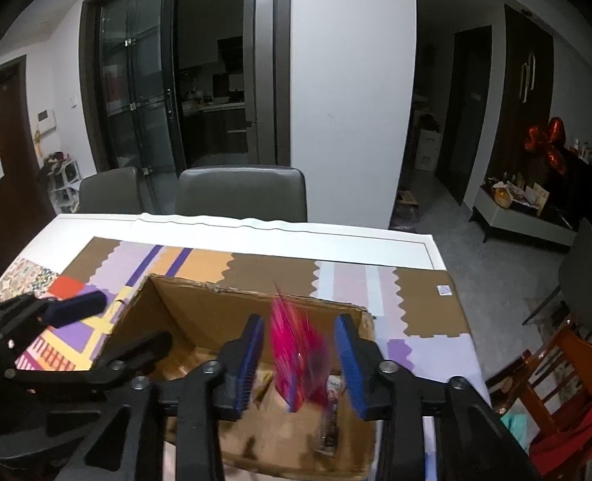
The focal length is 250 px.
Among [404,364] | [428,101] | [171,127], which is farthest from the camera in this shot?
[428,101]

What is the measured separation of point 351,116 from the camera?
1.07m

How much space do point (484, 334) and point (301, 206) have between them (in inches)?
51.82

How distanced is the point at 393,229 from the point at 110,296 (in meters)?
1.54

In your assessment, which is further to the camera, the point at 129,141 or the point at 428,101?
the point at 428,101

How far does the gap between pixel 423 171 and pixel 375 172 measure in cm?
233.2

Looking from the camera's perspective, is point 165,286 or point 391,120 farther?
point 391,120

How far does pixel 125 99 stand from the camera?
47.10 inches

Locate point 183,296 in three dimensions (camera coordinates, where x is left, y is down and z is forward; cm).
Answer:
(12.0, 5.8, 23.8)

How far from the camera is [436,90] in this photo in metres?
2.55

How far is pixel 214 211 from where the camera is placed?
0.64 meters

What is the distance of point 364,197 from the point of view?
133.0 cm

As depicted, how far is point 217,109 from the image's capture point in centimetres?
285.7

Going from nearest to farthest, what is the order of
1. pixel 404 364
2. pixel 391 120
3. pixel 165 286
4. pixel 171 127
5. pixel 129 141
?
pixel 165 286, pixel 404 364, pixel 391 120, pixel 171 127, pixel 129 141

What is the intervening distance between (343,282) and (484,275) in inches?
64.65

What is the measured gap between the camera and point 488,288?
4.300 feet

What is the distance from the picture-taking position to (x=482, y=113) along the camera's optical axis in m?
1.68

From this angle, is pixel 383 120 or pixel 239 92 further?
pixel 239 92

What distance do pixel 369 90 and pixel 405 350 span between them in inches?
44.11

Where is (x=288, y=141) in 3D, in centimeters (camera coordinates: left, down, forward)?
(4.2, -51.2, 120.7)

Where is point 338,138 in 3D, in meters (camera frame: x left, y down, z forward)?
(-0.212, -0.515, 1.153)

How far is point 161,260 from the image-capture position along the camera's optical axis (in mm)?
482

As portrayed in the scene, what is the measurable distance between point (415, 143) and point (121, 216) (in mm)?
3366
